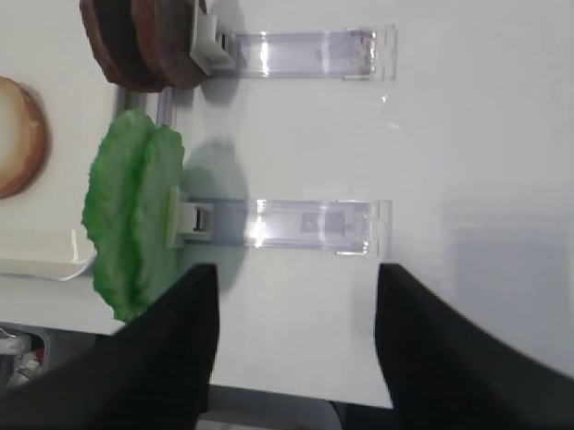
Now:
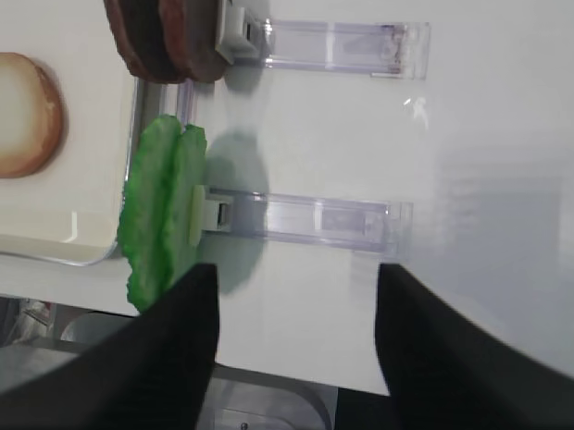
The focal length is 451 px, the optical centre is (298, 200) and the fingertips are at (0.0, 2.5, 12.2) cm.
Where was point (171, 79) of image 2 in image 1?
[148, 86]
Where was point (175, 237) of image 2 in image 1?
[146, 230]
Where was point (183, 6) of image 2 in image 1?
[154, 8]
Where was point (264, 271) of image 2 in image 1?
[246, 280]
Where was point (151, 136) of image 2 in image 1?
[120, 125]
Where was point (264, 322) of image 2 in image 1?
[248, 333]
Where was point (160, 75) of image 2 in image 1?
[136, 80]
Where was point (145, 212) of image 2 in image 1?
[112, 197]
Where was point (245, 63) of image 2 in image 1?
[222, 75]
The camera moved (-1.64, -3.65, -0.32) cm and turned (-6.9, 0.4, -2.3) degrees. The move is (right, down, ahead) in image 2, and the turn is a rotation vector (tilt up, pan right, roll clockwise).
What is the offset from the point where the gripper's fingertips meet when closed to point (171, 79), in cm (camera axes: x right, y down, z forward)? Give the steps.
In image 1: (148, 86)
Lens distortion: small
Without the rotation = (148, 86) rotated by (6.9, -0.4, 2.3) degrees = (144, 19)
Shift in y = 19 - 79 = -60 px
Pixels from centre = 19 - 200 = -181 px
Depth = (focal length * move down - pixels from centre * move ahead) / shift = (451 * (-3.65) - (-181) * (-0.32)) / (-60) = (-1646.15 - 57.92) / (-60) = -1704.07 / (-60) = 28.4 cm
Right of the camera = (x - centre x) * depth / focal length = (171 - 298) * 28.4 / 451 = -8.0 cm
Down from the camera = (y - centre y) * depth / focal length = (79 - 200) * 28.4 / 451 = -7.6 cm
Offset = (right, down, depth) - fingertips = (-8.0, -7.6, 28.4) - (0.0, 2.5, 12.2) = (-8.0, -10.1, 16.2) cm
If I closed now, would that point be between the fingertips? no
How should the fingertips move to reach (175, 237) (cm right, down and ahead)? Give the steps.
In image 1: (146, 230)
Lens distortion: small
Without the rotation = (146, 230) rotated by (6.9, -0.4, 2.3) degrees = (142, 169)
Shift in y = 169 - 237 = -68 px
Pixels from centre = 169 - 200 = -31 px
Depth = (focal length * move down - pixels from centre * move ahead) / shift = (451 * (-3.65) - (-31) * (-0.32)) / (-68) = (-1646.15 - 9.92) / (-68) = -1656.07 / (-68) = 24.4 cm
Right of the camera = (x - centre x) * depth / focal length = (175 - 298) * 24.4 / 451 = -6.7 cm
Down from the camera = (y - centre y) * depth / focal length = (237 - 200) * 24.4 / 451 = 2.0 cm
Offset = (right, down, depth) - fingertips = (-6.7, 2.0, 24.4) - (0.0, 2.5, 12.2) = (-6.7, -0.5, 12.2) cm
If I closed now, would that point be between the fingertips? no
